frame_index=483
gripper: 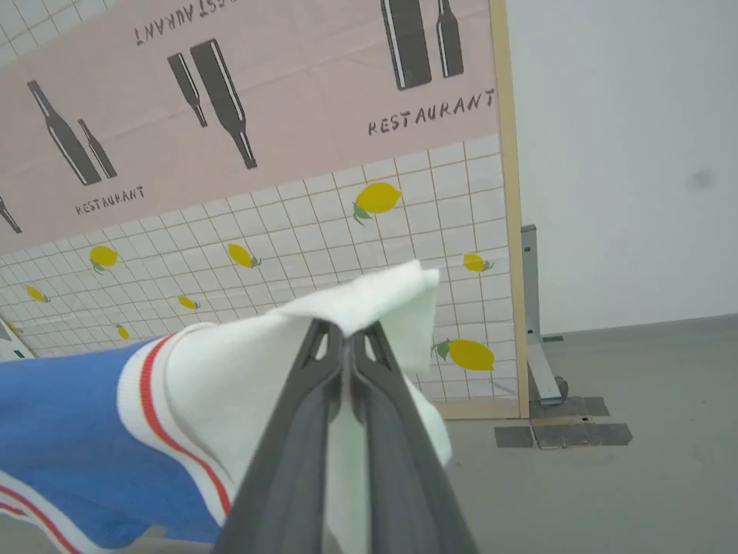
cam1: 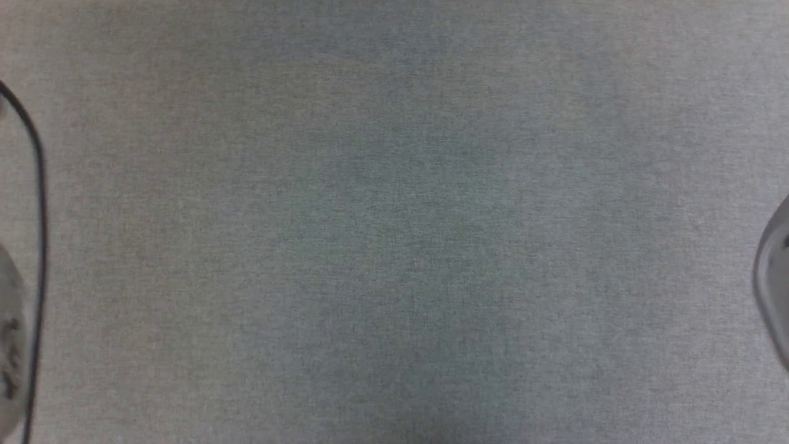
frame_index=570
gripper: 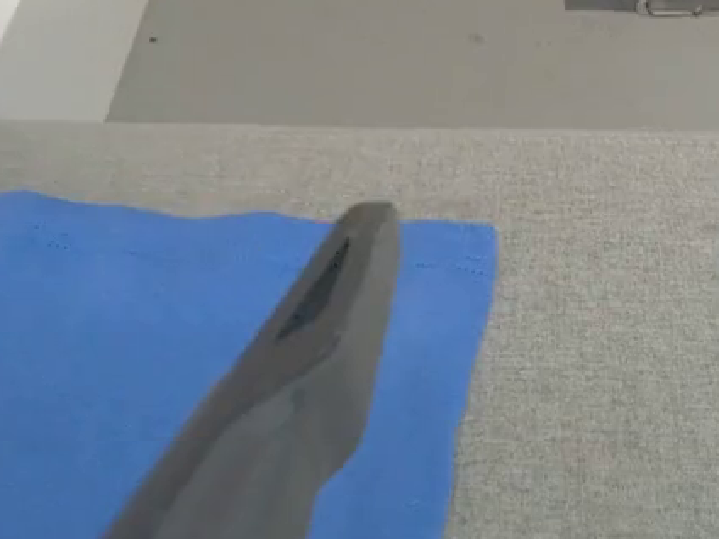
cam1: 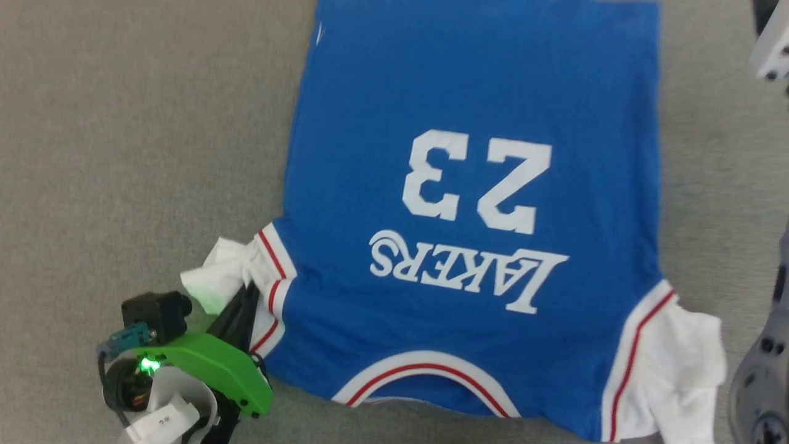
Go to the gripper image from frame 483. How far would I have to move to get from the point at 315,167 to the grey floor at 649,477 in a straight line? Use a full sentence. A string stretched from the point at 315,167 to the grey floor at 649,477 would measure 78.7 centimeters.
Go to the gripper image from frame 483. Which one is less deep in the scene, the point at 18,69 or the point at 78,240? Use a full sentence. Of the point at 18,69 and the point at 78,240, nearest the camera position is the point at 18,69.
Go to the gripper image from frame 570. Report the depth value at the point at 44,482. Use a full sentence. The distance between the lens and the point at 44,482 is 26.1 centimeters.
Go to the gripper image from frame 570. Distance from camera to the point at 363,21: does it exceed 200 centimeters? No
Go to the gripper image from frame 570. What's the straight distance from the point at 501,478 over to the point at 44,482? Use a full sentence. The straight-line distance between the point at 501,478 and the point at 44,482 is 12.6 centimeters.
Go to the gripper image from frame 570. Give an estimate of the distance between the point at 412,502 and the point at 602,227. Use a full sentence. The straight-line distance between the point at 412,502 and the point at 602,227 is 10.5 centimeters.
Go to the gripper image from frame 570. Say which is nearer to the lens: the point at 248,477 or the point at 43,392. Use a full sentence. Between the point at 248,477 and the point at 43,392, the one more in the foreground is the point at 248,477.
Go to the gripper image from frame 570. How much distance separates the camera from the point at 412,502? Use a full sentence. From where the picture was taken, the point at 412,502 is about 24.0 centimeters away.
